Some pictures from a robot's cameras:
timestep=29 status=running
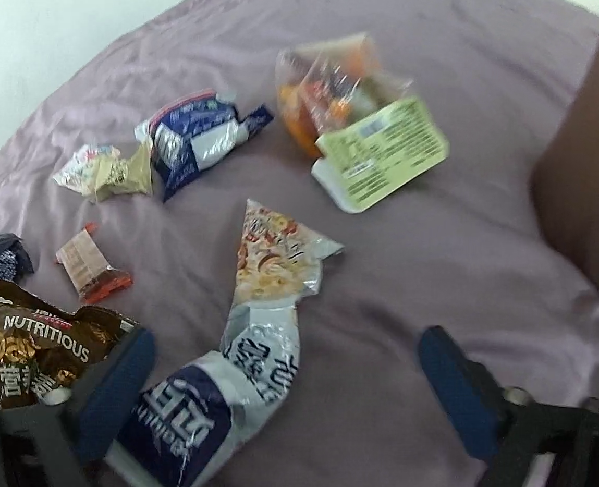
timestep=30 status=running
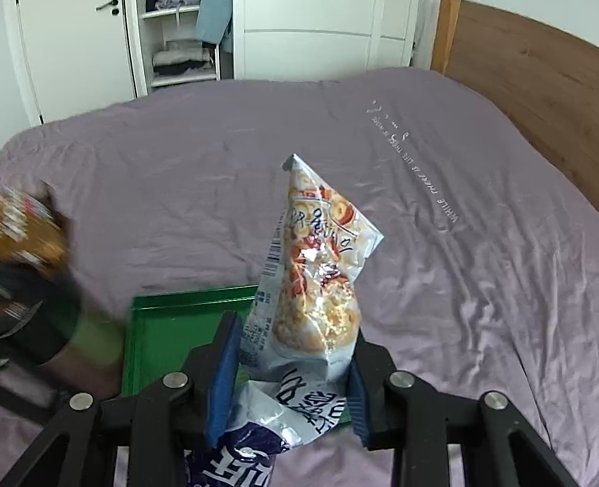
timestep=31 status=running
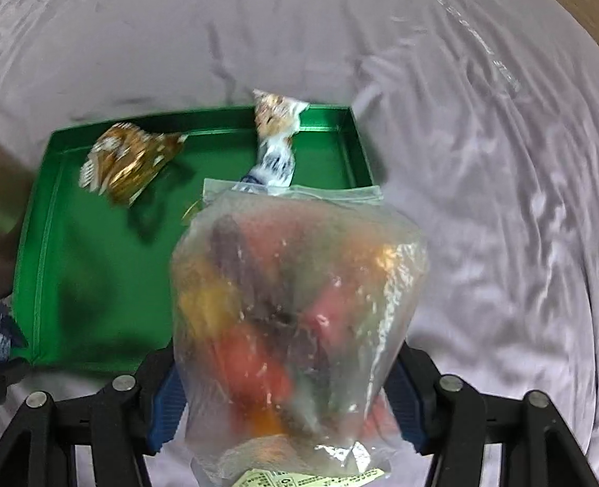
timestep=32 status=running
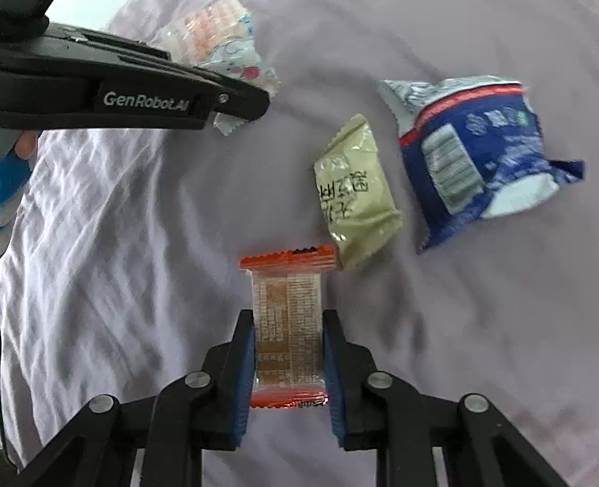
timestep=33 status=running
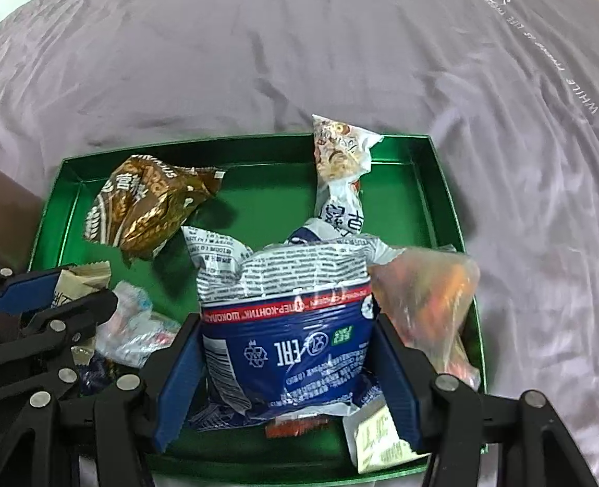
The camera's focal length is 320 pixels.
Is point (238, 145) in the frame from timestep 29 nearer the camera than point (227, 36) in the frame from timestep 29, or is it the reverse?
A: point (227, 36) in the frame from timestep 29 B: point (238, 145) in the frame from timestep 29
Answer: B
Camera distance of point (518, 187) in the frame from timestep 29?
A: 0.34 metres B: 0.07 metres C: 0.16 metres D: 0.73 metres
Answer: C
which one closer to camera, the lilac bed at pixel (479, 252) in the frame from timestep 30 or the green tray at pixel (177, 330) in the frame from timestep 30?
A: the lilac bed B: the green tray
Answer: B
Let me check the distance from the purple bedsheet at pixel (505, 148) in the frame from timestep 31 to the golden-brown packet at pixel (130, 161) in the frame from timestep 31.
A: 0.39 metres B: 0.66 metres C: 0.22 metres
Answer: A
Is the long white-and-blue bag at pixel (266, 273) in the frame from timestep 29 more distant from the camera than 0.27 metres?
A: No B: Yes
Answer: A
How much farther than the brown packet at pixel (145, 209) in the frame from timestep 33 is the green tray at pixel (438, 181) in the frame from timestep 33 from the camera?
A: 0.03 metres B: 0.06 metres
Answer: A
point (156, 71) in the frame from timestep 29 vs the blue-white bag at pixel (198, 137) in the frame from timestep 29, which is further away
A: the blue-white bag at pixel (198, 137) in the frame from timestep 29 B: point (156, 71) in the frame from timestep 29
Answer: B
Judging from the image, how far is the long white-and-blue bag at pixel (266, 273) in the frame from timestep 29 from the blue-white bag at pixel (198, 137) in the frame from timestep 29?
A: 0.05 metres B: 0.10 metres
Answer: B
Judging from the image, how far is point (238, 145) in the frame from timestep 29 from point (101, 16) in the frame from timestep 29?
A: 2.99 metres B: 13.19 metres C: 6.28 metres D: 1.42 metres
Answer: D
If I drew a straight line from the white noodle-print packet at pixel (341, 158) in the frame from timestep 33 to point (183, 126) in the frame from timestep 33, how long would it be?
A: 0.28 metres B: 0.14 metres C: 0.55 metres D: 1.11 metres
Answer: B
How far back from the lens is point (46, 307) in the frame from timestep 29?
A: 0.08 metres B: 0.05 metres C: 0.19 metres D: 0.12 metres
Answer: D
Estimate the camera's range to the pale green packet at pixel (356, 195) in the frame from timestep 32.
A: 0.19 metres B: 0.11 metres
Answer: B
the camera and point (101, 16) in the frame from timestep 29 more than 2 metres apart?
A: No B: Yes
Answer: A
